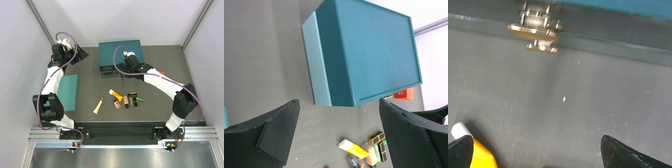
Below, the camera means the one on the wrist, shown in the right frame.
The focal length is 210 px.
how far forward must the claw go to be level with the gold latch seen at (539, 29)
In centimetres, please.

6.2 centimetres

